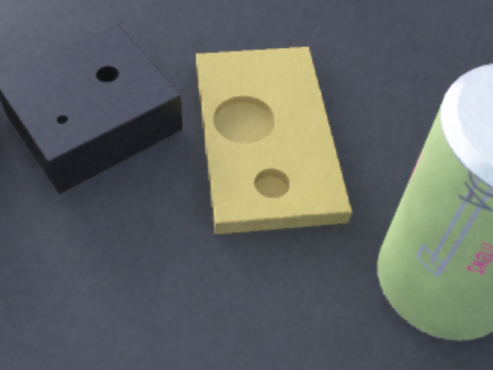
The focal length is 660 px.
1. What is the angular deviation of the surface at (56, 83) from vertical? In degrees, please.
90 deg
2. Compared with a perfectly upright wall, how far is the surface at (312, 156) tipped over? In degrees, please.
90 deg
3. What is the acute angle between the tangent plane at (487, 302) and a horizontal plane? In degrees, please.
90 deg
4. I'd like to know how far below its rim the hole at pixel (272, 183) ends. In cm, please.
0.8 centimetres
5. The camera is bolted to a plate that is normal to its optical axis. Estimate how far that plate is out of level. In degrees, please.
34 deg
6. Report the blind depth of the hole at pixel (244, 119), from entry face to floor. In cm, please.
0.6 centimetres
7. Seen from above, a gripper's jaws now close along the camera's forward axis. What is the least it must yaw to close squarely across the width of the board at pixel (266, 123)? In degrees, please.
83 deg
